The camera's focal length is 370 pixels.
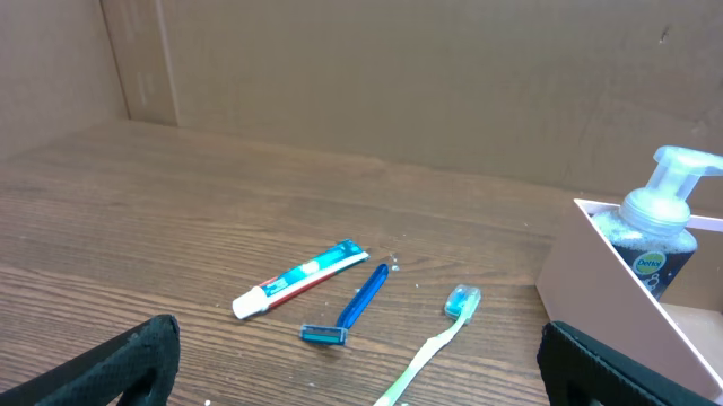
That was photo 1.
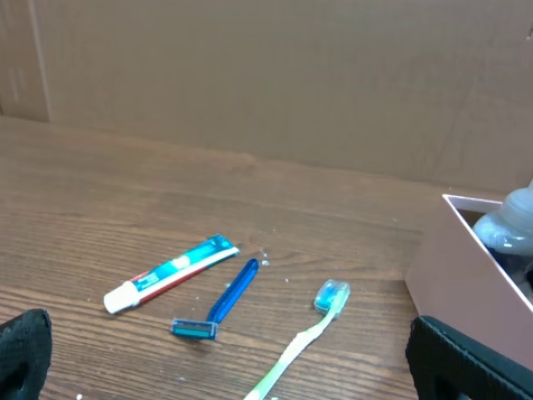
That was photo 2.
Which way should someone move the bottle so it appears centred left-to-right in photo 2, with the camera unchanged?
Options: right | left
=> left
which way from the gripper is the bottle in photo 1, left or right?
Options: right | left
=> right
